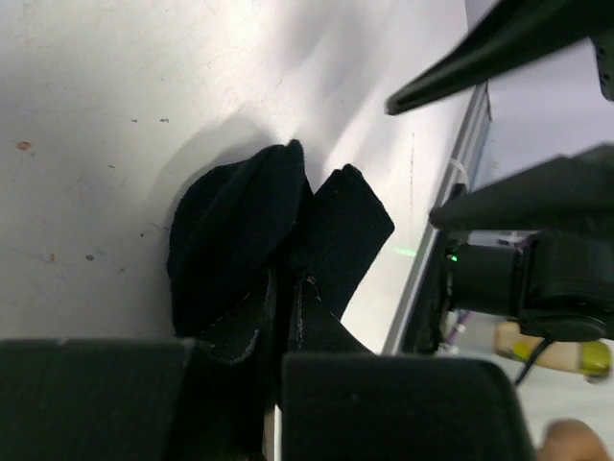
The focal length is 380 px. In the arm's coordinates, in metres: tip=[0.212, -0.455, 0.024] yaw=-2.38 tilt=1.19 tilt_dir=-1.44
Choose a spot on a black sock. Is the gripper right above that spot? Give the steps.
Black sock: at (241, 241)
Going straight down, the gripper lands at: (261, 274)
Gap right in the image ≈ -0.029 m
Gap up in the image ≈ 0.016 m
Image right, in the arm's axes = (cos(yaw), sin(yaw)) = (cos(-2.38), sin(-2.38)) = (-0.724, -0.690)
Image up, in the arm's axes = (-sin(yaw), cos(yaw)) = (0.690, -0.724)
Move = gap right × image right + gap up × image up = -0.029 × (-0.724, -0.690) + 0.016 × (0.690, -0.724) = (0.032, 0.008) m
New position = tip + move = (0.212, -0.455) + (0.032, 0.008) = (0.244, -0.447) m
Distance to move = √(0.032² + 0.008²) = 0.033 m
Lined up (within 0.02 m)? 0.033 ≥ 0.02, so no
